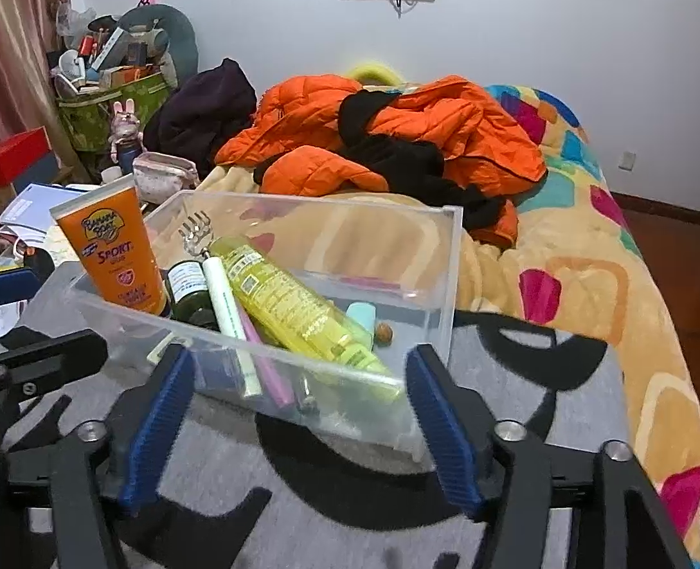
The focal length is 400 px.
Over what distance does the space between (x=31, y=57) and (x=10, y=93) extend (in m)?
0.237

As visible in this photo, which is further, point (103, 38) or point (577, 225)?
point (103, 38)

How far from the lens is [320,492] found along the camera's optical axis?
0.205 metres

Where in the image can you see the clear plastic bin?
(445, 277)

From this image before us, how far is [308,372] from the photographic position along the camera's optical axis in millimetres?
190

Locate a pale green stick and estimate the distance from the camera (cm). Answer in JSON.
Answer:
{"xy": [229, 312], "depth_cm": 26.3}

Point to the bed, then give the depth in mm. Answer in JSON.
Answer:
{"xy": [625, 289], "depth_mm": 493}

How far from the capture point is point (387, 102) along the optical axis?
738 millimetres

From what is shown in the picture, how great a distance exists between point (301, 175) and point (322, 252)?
290 mm

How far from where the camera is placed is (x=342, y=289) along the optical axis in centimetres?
34.0

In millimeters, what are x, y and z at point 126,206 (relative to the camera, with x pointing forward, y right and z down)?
(222, -142, -49)

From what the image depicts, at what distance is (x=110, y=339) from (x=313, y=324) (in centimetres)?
15.3

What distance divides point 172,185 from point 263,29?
114.6 cm

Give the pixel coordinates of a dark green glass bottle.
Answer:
(191, 296)

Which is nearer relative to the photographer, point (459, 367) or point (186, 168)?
point (459, 367)

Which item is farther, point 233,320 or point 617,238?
point 617,238

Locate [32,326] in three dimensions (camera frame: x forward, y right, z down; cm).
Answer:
(30.2, -31.3, 5.0)

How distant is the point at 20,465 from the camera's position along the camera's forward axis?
0.184ft

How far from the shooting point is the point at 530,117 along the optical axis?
863 millimetres

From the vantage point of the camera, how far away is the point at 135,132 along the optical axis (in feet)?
3.555

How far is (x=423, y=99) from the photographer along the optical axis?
0.774 metres
